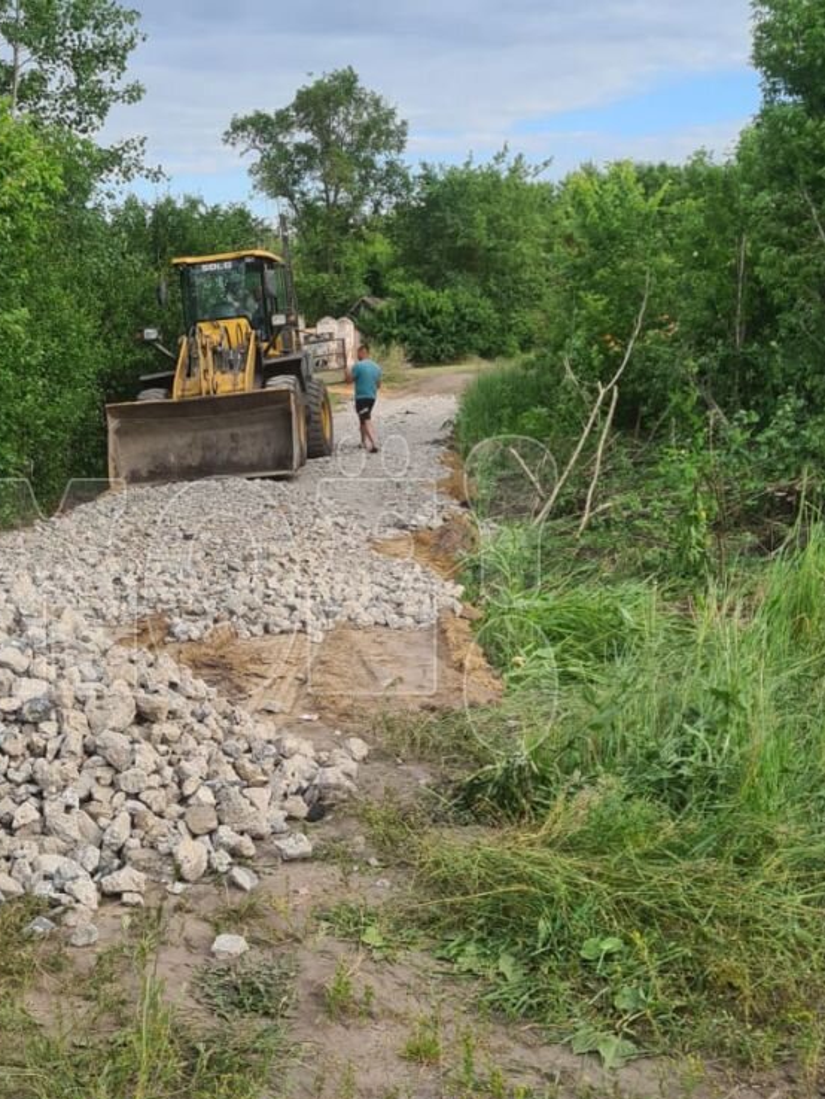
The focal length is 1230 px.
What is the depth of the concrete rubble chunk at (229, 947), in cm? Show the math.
Opposite edges: (210, 946), (249, 946)
Physical size: about 13.3 cm
Size in pixels = 249 - 210 = 39 px
Depth = focal length * physical size / size in pixels = 1230 * 13.3 / 39 = 419.5 cm
